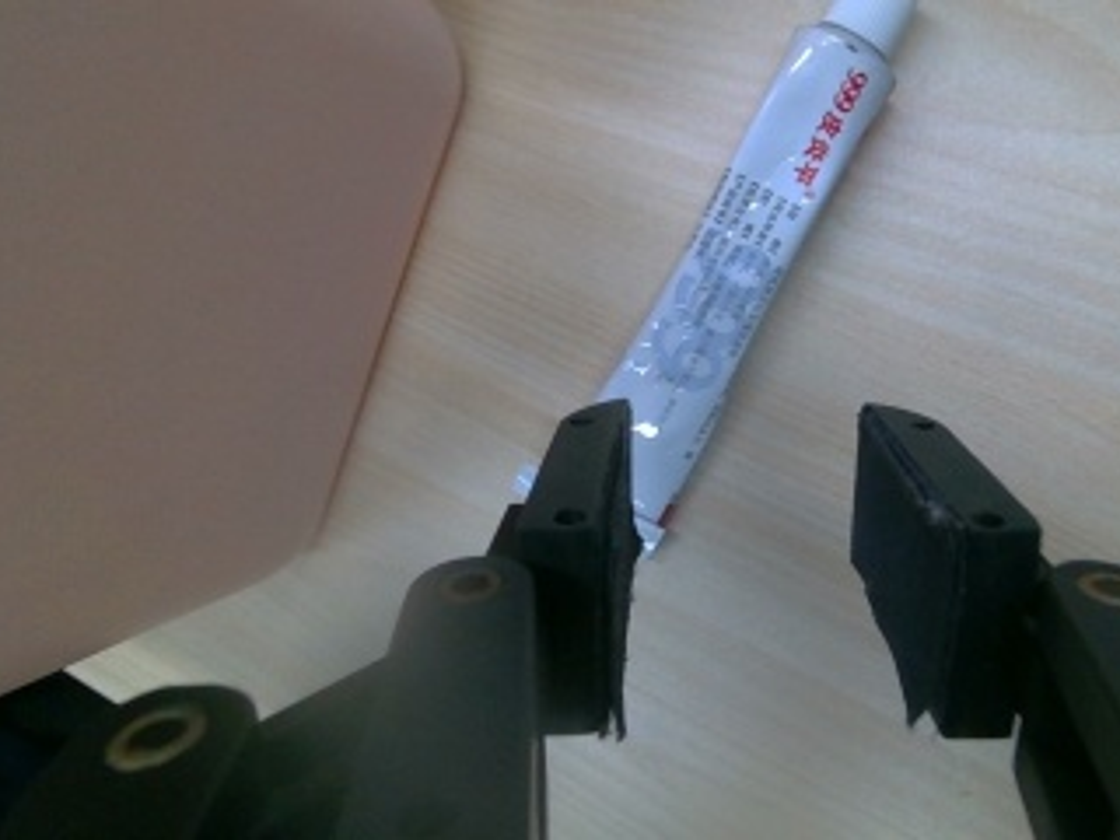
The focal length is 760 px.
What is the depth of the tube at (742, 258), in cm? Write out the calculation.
Real size: about 1.9 cm
Edge pixels: (694, 233), (781, 278)
Apparent size = sqrt((781 - 694)^2 + (278 - 233)^2) = 98 px
Distance = focal length * real size / apparent size = 760 * 1.9 / 98 = 14.7 cm
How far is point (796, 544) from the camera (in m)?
0.17
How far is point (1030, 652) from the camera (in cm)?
7.2
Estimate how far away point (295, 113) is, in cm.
13.0
